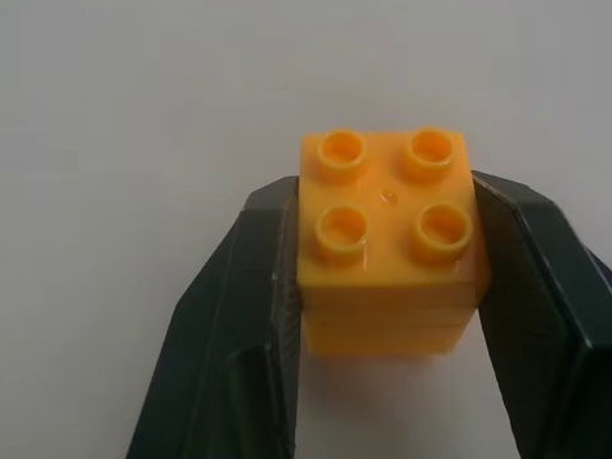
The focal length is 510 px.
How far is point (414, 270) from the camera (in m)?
0.080
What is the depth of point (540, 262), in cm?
6.4
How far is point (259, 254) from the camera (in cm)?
6.8
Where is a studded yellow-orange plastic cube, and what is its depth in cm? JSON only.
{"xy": [389, 243], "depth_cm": 8.3}
